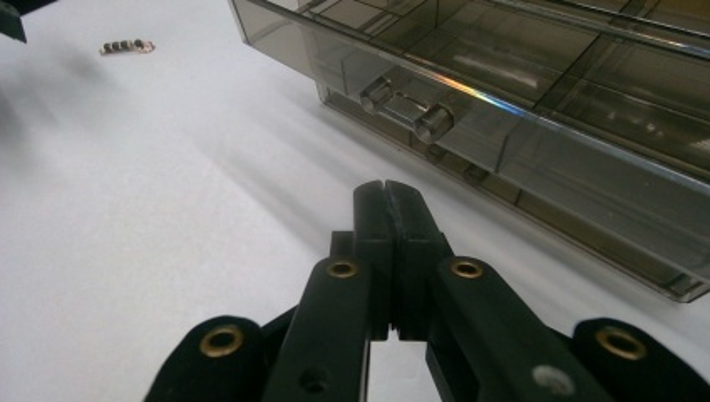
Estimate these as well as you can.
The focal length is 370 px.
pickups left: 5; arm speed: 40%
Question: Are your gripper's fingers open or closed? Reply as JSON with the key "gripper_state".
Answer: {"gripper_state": "closed"}

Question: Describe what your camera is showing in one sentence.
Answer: Black gripper fingers point across a white surface toward a clear, smoky plastic organizer with compartments, while a small item with dark beads lies at the upper left.

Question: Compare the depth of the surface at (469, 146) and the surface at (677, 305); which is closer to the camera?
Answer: the surface at (469, 146)

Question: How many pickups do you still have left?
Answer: 5 pickups

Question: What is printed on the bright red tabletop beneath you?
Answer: The surface is white, not bright red, and no printing is visible on it.

